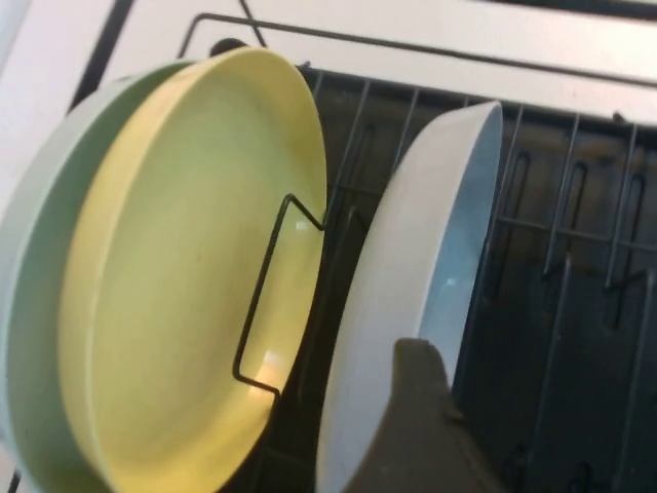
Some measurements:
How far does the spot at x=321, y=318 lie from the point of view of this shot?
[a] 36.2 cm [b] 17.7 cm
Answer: a
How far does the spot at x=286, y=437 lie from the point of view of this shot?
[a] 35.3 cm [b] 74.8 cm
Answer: a
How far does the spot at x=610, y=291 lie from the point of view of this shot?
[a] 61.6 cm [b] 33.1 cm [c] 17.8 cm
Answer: b
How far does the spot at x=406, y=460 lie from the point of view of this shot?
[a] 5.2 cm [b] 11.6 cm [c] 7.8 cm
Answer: c
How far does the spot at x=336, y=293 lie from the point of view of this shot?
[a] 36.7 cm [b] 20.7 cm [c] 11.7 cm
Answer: a
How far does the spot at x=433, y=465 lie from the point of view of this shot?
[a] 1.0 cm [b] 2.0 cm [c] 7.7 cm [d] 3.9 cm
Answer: c
